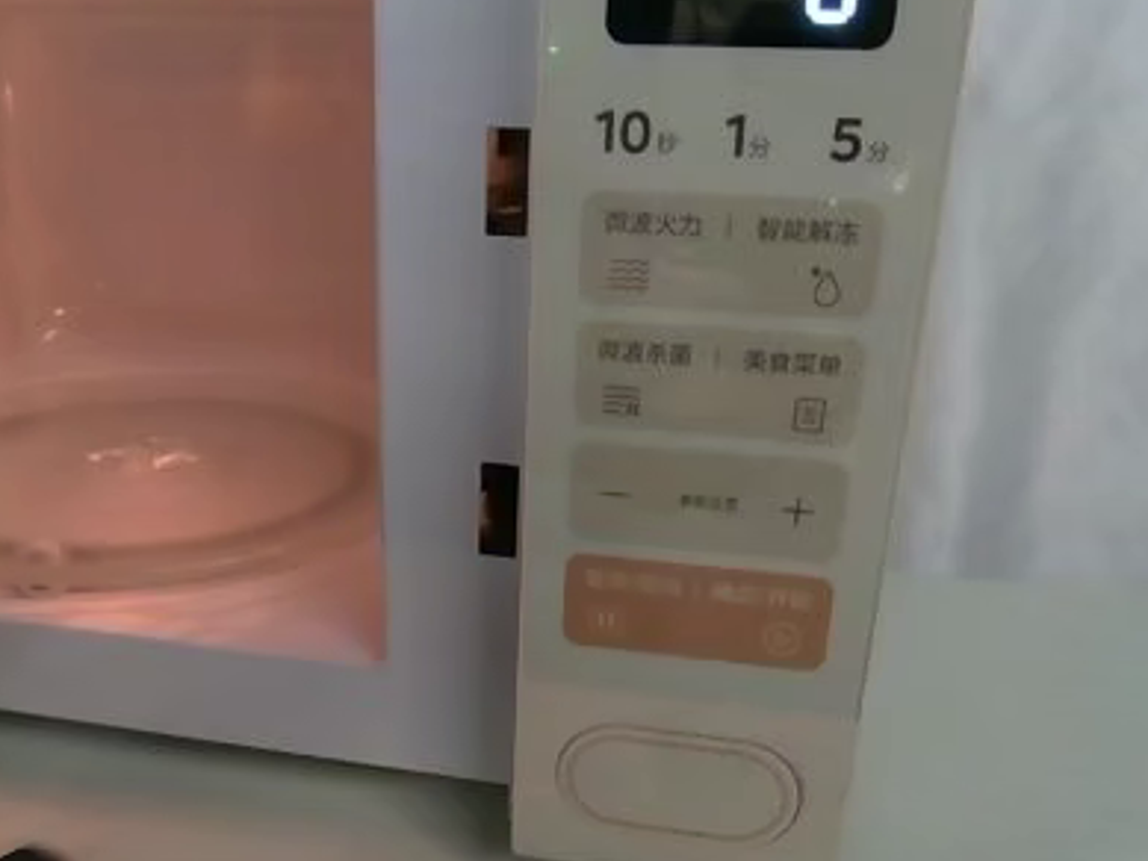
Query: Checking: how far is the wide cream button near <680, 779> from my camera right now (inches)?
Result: 10.9
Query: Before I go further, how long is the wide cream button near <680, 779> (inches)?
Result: 2.3
